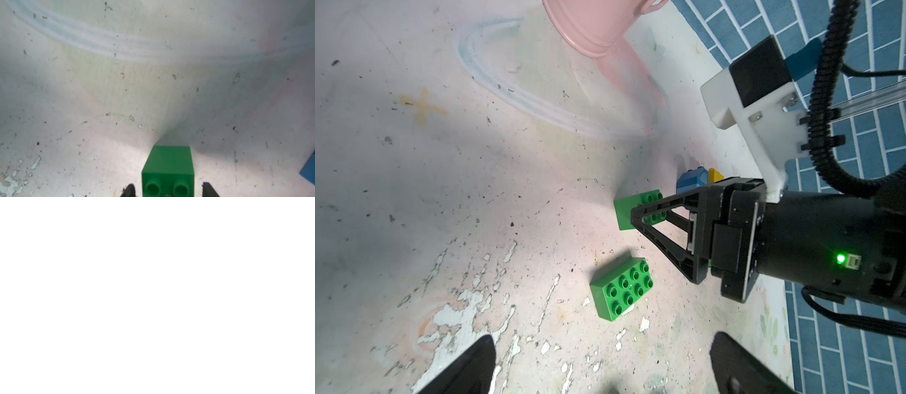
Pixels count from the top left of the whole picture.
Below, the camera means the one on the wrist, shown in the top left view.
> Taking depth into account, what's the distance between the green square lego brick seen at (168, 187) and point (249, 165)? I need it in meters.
about 0.079 meters
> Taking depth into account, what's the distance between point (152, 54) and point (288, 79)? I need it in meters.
about 0.108 meters
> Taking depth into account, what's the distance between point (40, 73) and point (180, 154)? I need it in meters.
about 0.143 meters
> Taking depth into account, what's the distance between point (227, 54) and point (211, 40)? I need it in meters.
about 0.016 meters
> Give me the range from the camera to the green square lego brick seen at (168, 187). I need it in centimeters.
about 7.9 centimeters
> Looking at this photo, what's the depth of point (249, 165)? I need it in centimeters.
about 11.2 centimeters
